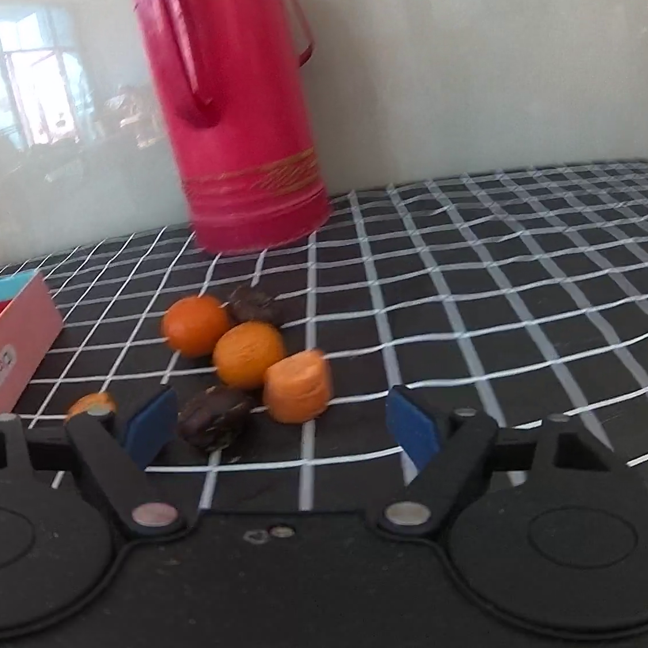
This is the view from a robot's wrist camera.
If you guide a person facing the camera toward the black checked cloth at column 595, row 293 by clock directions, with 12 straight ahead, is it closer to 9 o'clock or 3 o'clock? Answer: 9 o'clock
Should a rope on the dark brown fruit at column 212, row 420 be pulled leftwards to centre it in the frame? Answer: no
